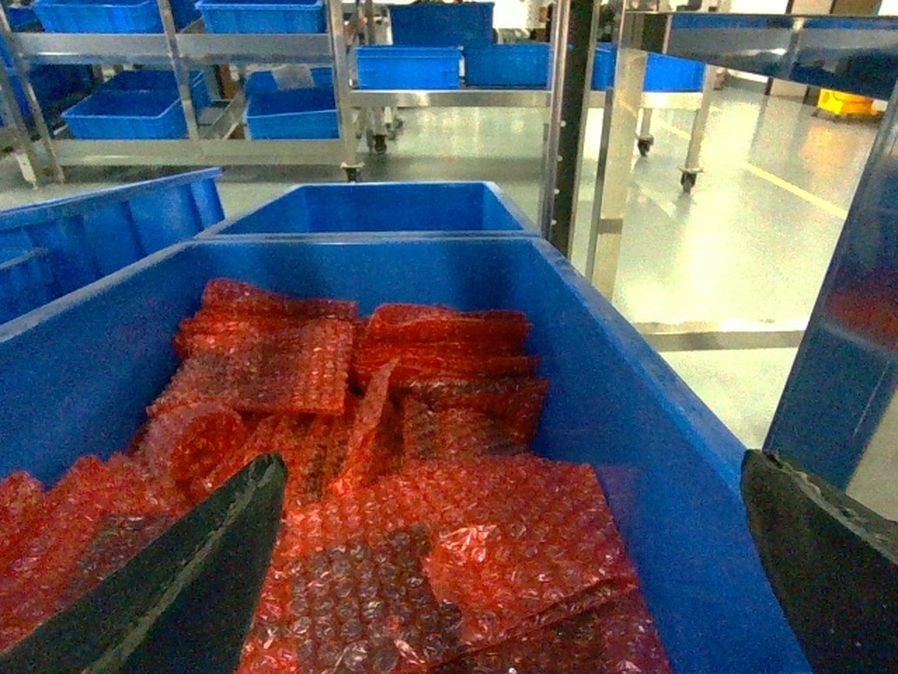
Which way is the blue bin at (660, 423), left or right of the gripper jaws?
Going by the photo, right.
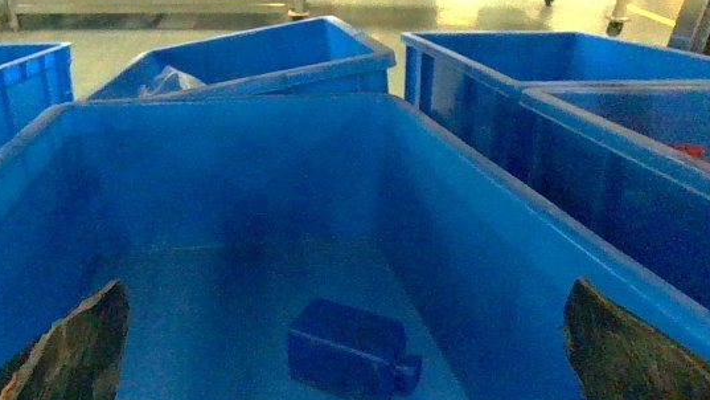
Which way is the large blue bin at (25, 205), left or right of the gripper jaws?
Going by the photo, left.
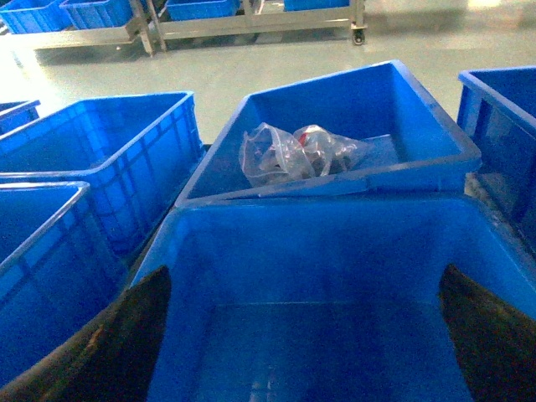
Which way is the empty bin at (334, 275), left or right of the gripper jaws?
Going by the photo, right.
